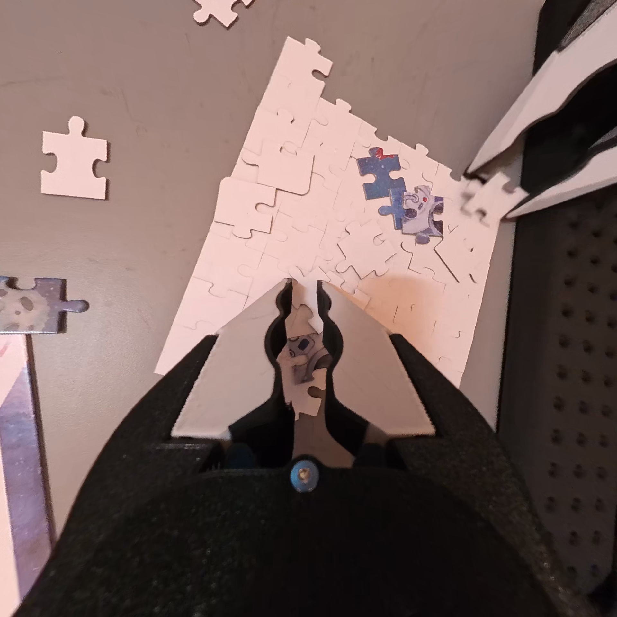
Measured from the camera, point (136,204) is 13.8 cm away.
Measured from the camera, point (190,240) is 14.4 cm away.
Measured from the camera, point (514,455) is 17.5 cm away.
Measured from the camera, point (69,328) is 12.8 cm away.
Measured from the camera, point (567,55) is 13.1 cm away.
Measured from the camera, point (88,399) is 12.9 cm away.
